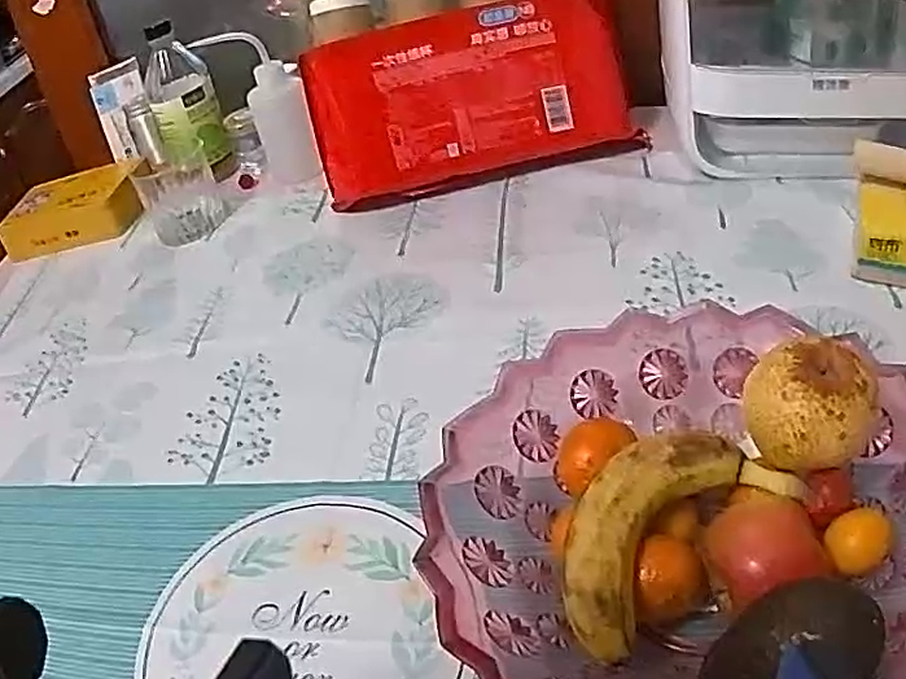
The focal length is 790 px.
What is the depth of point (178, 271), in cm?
69.2
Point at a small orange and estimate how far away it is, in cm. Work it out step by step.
Pixel: (585, 450)
Opposite edges: (557, 480), (616, 420)
Size in pixels = √((616 − 557)² + (480 − 420)²) = 84 px
True size ≈ 4.4 cm
Depth = focal length × true size ÷ size in pixels = 790 × 4.4 ÷ 84 = 41.4 cm
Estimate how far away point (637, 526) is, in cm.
36.0
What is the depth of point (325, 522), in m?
0.467
